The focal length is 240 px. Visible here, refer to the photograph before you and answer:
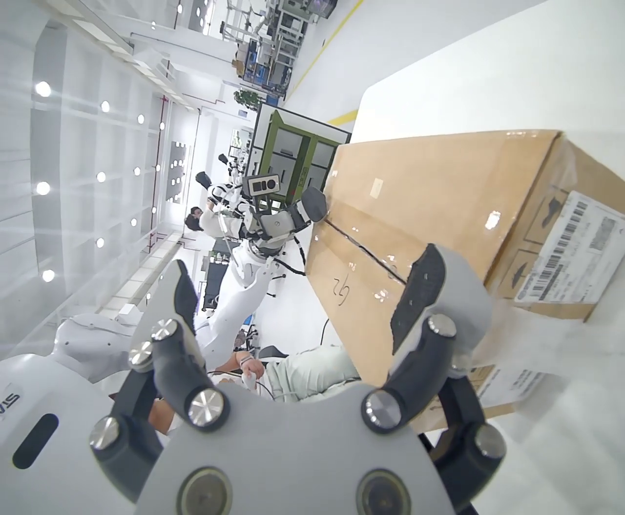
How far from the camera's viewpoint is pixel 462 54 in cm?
35.4

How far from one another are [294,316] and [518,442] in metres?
2.685

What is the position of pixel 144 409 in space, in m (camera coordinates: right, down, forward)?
(-0.050, 0.049, 0.068)

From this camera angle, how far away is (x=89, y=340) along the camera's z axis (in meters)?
0.429

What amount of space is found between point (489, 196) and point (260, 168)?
1.959 metres

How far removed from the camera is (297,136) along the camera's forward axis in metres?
1.855

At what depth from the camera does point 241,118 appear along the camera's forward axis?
6.077 meters

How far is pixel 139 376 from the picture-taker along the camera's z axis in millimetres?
73

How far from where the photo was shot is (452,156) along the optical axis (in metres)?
0.167

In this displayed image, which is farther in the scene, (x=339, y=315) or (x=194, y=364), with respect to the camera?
(x=339, y=315)

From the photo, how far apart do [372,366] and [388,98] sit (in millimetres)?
605

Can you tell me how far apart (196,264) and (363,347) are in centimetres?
677.9

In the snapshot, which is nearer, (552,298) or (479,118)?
(552,298)

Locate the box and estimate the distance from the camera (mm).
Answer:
(429,195), 183 mm

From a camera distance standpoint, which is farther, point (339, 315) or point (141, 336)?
point (339, 315)

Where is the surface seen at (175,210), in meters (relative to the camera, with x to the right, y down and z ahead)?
(-3.667, -1.103, 6.449)

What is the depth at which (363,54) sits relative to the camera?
2155 mm

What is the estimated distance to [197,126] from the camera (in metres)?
6.065

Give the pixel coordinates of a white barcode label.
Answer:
(566,244)
